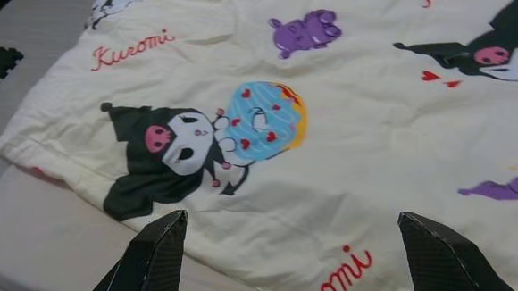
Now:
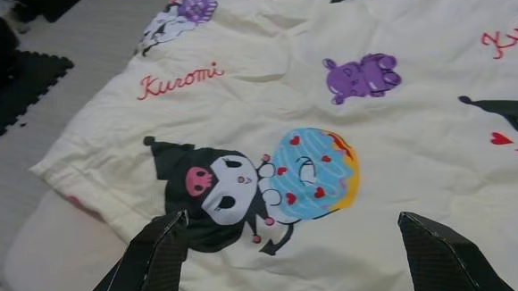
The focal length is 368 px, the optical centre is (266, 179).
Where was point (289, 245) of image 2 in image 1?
[246, 184]
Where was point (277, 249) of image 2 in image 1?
[235, 189]
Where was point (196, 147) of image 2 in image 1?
[152, 108]
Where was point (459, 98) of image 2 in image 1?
[394, 45]
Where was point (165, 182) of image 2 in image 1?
[125, 143]
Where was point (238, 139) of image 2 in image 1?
[192, 97]
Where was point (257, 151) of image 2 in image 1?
[211, 106]
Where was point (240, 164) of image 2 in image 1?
[196, 119]
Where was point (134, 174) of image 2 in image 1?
[94, 139]
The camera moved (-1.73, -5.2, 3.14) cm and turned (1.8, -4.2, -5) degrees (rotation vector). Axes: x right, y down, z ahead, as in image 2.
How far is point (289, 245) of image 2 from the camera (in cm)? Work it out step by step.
Same point in image 1: (246, 184)
Lens distortion: small
Corrected for the turn = (246, 184) rotated by (-1.8, 4.2, 5) degrees = (272, 195)
Disparity in y = 195 − 245 = -50 px
Pixels from centre = 195 − 179 = 16 px
Depth = (focal length × move down − pixels from centre × move ahead) ÷ disparity = (368 × (-5.2) − 16 × 3.14) ÷ (-50) = (-1913.6 − 50.24) ÷ (-50) = -1963.84 ÷ (-50) = 39.3 cm
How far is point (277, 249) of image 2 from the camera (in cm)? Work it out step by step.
Same point in image 1: (235, 189)
Lens distortion: small
Corrected for the turn = (235, 189) rotated by (-1.8, 4.2, 5) degrees = (261, 199)
Disparity in y = 199 − 249 = -50 px
Pixels from centre = 199 − 179 = 20 px
Depth = (focal length × move down − pixels from centre × move ahead) ÷ disparity = (368 × (-5.2) − 20 × 3.14) ÷ (-50) = (-1913.6 − 62.8) ÷ (-50) = -1976.4 ÷ (-50) = 39.5 cm
